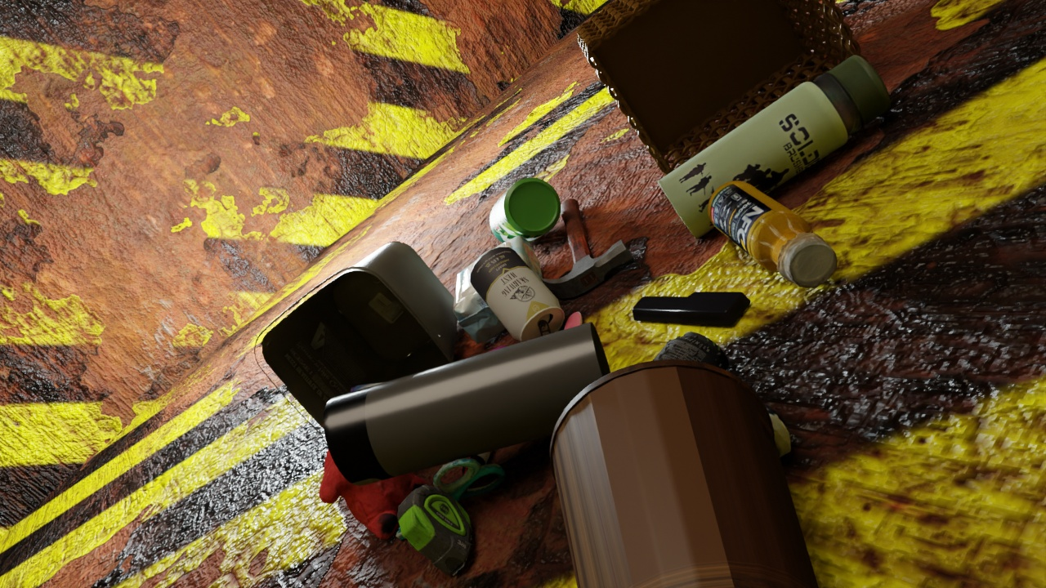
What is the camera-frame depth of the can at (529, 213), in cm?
110.8
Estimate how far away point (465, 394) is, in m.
0.604
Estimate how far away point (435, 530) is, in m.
0.599
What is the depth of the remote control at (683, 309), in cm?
68.9
